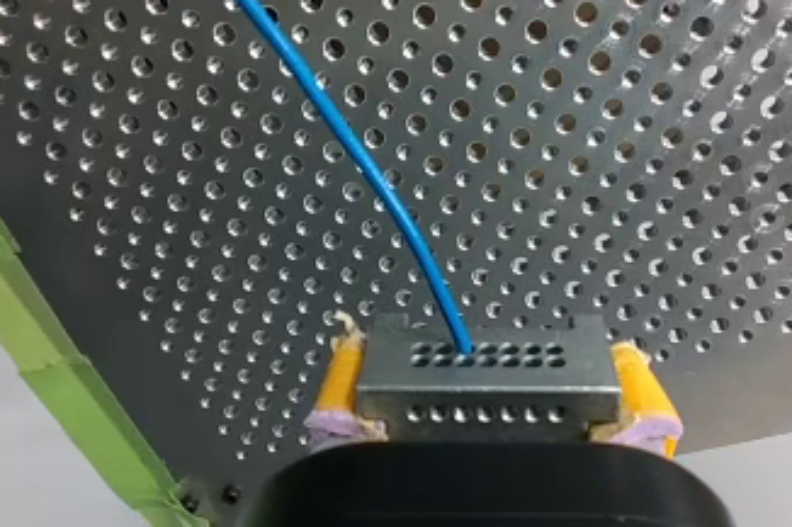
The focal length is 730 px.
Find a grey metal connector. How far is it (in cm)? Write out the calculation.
Location: (484, 397)
Edge pixels: (358, 377), (615, 377)
Apparent size = 615 - 358 = 257 px
Physical size ≈ 4.0 cm
Depth = focal length * physical size / apparent size = 730 * 4.0 / 257 = 11.4 cm
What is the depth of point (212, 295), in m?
0.367
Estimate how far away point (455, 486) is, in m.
0.082
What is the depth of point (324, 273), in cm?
35.3
